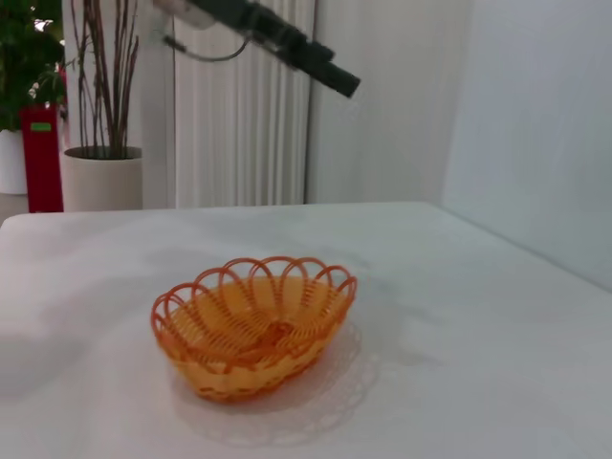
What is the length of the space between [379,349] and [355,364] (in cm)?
3.2

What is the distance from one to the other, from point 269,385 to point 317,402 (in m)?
0.03

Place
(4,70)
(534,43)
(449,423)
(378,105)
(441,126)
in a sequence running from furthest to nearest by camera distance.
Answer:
(4,70)
(378,105)
(441,126)
(534,43)
(449,423)

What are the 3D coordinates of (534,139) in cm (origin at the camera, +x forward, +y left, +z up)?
(69.3, -26.3, 10.9)

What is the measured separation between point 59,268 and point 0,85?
7.104 ft

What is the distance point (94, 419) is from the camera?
34.1 centimetres

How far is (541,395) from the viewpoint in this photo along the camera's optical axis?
1.290 feet

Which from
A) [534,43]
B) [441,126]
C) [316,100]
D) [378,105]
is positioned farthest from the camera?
[316,100]

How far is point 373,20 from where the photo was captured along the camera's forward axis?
3.770ft

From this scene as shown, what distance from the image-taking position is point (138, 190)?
2010 mm

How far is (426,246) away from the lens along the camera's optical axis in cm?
69.1

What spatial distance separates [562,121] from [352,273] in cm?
29.5

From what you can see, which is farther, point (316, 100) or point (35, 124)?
point (35, 124)

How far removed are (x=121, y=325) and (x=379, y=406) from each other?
0.21 metres

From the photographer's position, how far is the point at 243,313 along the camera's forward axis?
0.45 metres

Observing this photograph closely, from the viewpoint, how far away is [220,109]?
1.59 metres

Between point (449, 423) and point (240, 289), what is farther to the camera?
point (240, 289)

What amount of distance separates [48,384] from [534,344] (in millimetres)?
356

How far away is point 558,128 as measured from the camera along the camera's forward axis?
0.65 metres

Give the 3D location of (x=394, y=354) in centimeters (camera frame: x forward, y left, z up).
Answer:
(43.5, -6.2, -9.3)

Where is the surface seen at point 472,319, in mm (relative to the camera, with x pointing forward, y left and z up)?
(501, -138, -77)

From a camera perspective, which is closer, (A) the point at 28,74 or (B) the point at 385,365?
(B) the point at 385,365

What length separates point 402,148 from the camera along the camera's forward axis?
1033 millimetres
